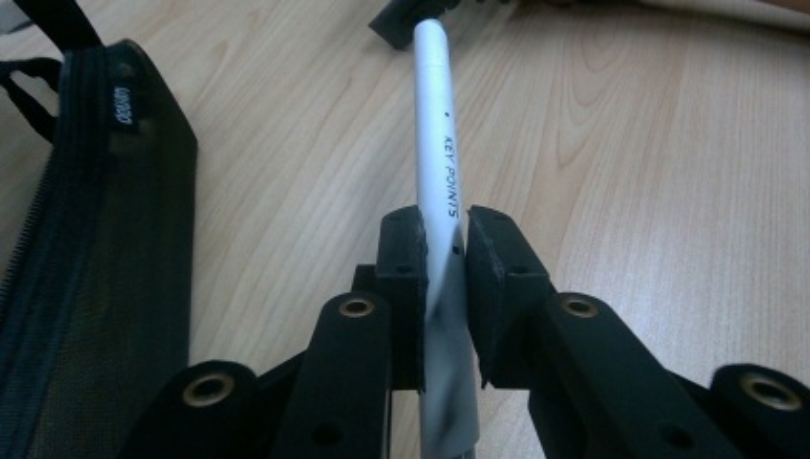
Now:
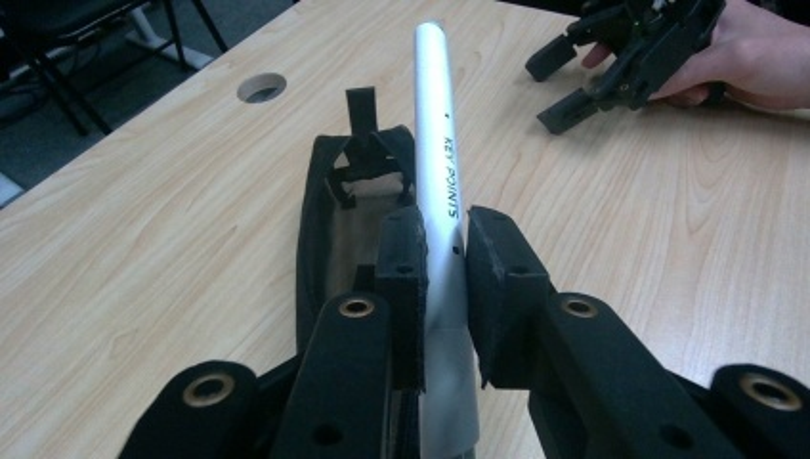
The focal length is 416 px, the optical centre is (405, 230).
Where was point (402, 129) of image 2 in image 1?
[127, 44]
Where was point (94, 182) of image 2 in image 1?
out of view
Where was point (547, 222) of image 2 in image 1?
[374, 169]
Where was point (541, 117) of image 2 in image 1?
[374, 27]
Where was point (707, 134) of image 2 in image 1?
[591, 38]
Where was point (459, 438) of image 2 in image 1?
on the gripper
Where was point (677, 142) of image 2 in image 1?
[553, 50]
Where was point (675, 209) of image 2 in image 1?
[543, 137]
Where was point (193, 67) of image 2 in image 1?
hidden
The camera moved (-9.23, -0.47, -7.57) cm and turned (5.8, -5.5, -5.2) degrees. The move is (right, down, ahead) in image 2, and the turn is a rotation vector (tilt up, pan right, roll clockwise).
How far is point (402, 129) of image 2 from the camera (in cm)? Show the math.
Same point in image 1: (127, 44)
Lens distortion: small
With the camera's turn undone = (127, 44) rotated by (-5.8, 5.5, 5.2) degrees = (205, 81)
Parallax in x = 205 - 402 = -197 px
Pixels from centre = 205 - 405 = -200 px
Depth = (focal length * move right - pixels from centre * move ahead) / parallax = (416 * (-9.23) - (-200) * (-7.57)) / (-197) = (-3839.68 - 1514) / (-197) = -5353.68 / (-197) = 27.2 cm
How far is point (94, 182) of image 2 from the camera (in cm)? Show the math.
Same point in image 1: out of view, so can't triangulate
Estimated depth ≈ 34.7 cm
